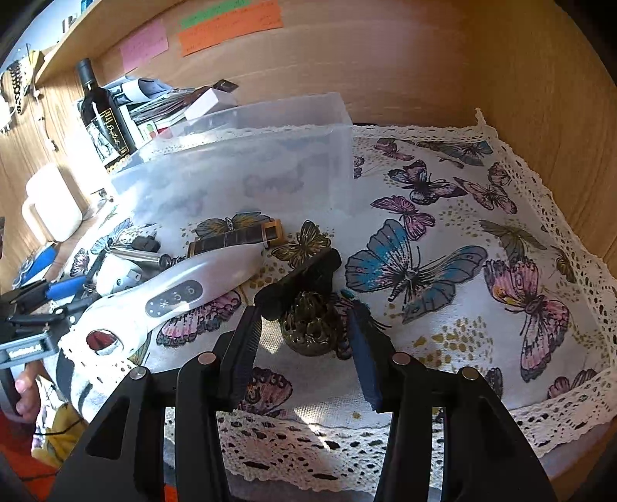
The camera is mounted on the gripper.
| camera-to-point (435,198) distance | 19.1 centimeters. |
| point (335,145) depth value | 15.3 centimeters. |
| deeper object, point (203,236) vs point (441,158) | Point (441,158). |
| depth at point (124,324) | 11.2 centimeters. |
